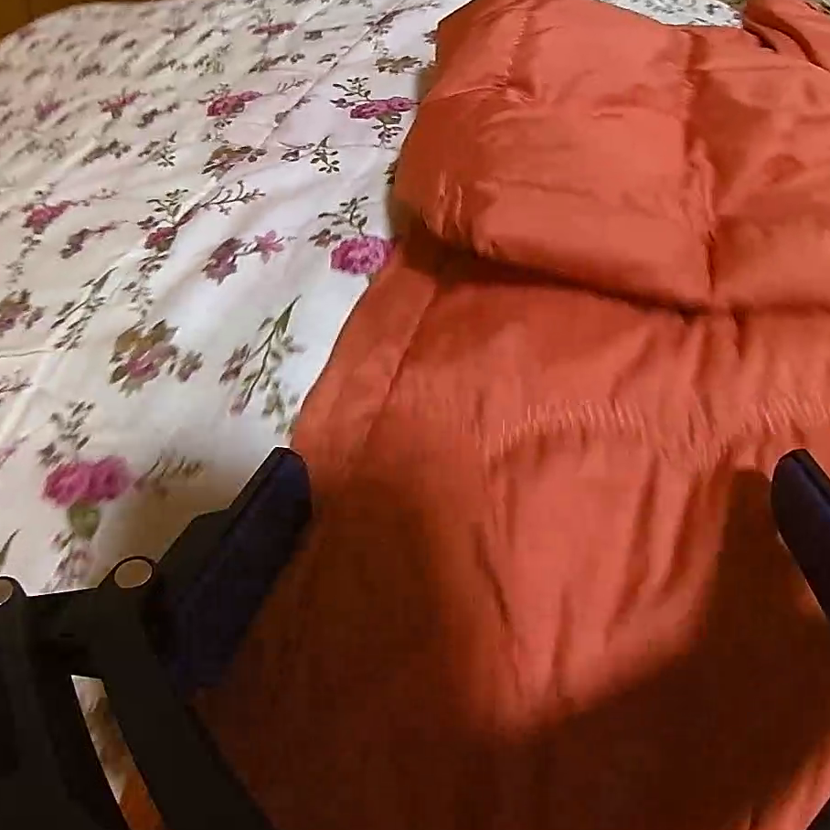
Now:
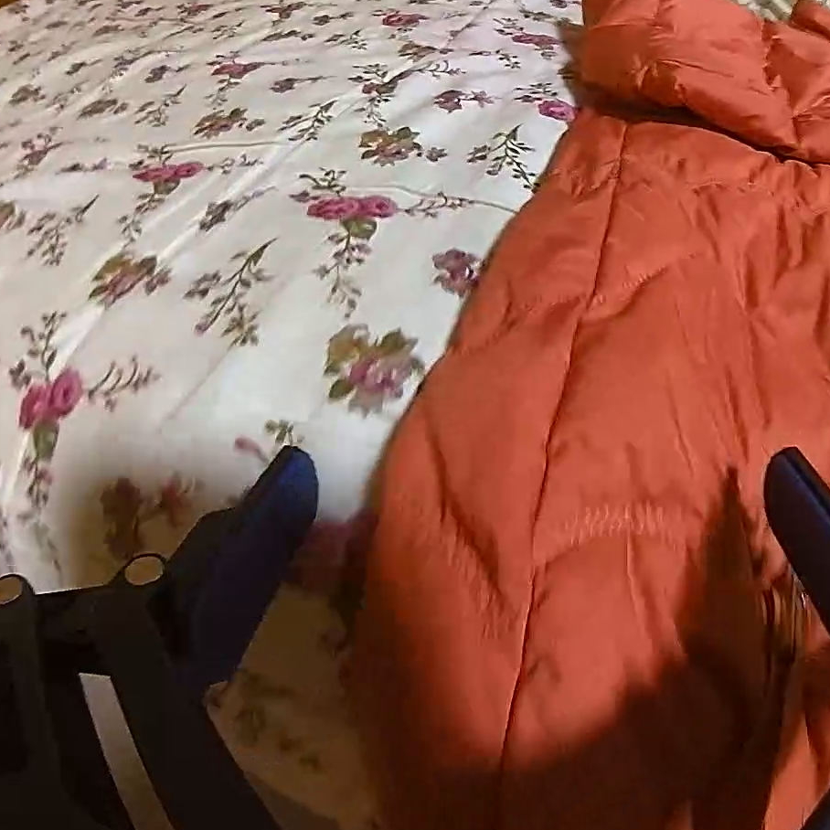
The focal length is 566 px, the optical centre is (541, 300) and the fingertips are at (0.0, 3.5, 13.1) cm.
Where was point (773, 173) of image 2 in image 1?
[657, 373]
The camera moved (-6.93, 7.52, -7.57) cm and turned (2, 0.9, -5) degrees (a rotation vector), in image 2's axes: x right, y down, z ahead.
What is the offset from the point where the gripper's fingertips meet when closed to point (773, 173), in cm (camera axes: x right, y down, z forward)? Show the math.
Same point in image 1: (657, 373)
Lens distortion: significant, but it mostly cancels in the depth
Corrected for the turn = (657, 373) rotated by (-2, -0.9, 5) degrees = (641, 402)
Disparity in y = 402 − 173 = 229 px
Pixels from centre = 402 − 300 = 102 px
Depth = (focal length × move down − pixels from centre × move ahead) / disparity = (566 × 7.52 − 102 × (-7.57)) / 229 = (4256.32 − (-772.14)) / 229 = 5028.46 / 229 = 22.0 cm
Right of the camera ≈ 9.8 cm
Down from the camera ≈ -5.4 cm
Offset = (right, down, depth) − fingertips = (9.8, -5.4, 22.0) − (0.0, 3.5, 13.1) = (9.8, -8.9, 8.9) cm
If I closed now, would that point be between the fingertips? no
